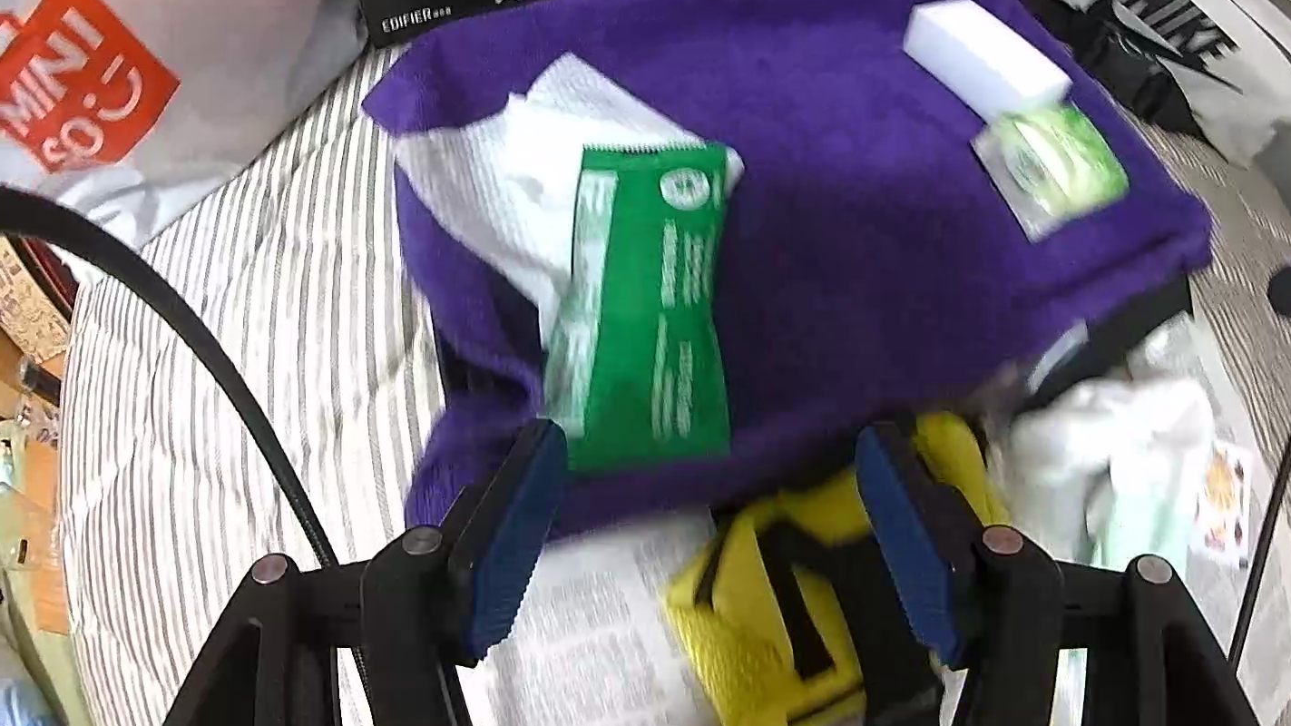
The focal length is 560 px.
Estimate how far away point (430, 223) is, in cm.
15.6
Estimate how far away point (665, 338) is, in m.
0.163
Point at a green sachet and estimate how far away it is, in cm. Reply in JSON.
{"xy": [649, 292], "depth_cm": 17.3}
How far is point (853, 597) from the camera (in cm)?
13.3
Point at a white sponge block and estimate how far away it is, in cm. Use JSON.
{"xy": [984, 56], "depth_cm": 23.4}
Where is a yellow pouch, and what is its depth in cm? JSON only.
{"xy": [794, 593], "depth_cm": 13.2}
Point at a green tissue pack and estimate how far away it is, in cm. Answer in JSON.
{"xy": [1052, 170], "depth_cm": 20.3}
